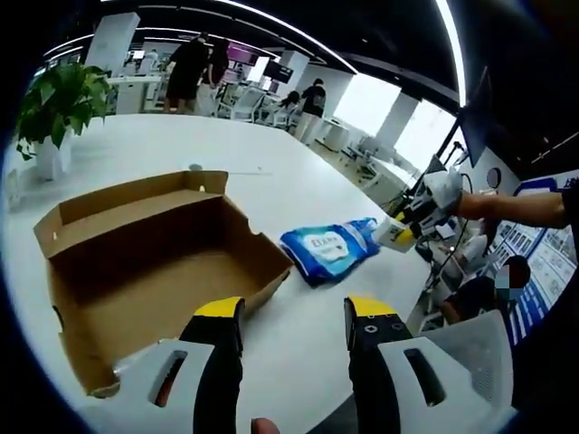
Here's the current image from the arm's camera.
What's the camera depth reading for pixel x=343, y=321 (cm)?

29.0 cm

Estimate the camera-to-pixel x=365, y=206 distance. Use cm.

72.4 cm

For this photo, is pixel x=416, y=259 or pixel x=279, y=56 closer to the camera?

pixel x=416, y=259

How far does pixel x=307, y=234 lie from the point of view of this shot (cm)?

38.2 cm

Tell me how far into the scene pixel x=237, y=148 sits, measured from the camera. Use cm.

65.9 cm

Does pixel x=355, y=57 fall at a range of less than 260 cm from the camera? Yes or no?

no

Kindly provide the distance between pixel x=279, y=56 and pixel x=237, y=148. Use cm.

684.8 cm

